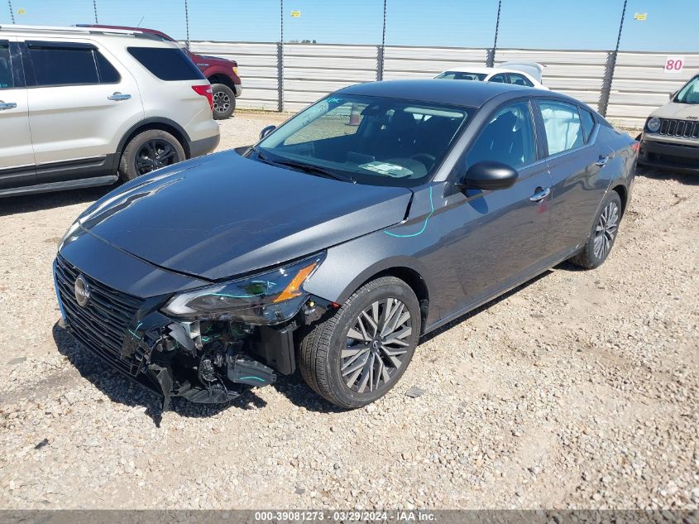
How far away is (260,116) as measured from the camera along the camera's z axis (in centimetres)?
1602

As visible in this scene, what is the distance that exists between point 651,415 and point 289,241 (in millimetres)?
2289

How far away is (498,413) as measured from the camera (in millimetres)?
3252

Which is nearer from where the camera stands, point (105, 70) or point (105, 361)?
point (105, 361)

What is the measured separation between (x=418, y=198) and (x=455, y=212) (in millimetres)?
302

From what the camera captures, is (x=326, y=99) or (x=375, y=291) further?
(x=326, y=99)

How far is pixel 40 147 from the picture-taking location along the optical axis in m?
6.09

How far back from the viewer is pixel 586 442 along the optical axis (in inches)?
119

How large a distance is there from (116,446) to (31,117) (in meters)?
4.51

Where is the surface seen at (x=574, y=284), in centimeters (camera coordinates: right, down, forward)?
(198, 20, 504)

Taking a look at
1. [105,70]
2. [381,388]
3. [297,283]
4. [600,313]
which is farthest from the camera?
[105,70]

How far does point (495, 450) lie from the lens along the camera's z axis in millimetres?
2959

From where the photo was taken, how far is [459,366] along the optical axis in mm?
3713

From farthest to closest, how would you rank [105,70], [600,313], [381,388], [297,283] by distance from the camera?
[105,70]
[600,313]
[381,388]
[297,283]

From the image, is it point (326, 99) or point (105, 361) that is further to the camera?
point (326, 99)

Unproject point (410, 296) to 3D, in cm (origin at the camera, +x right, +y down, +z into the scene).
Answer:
(34, 20, 322)

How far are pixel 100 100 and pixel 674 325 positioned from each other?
6.11 m

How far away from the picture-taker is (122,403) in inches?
125

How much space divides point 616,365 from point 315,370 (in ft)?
6.97

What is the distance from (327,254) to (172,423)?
1243 millimetres

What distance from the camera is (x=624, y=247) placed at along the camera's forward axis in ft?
19.7

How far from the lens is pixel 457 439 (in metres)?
3.03

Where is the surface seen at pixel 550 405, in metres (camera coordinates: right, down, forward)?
(1.17, 0.83, 3.34)
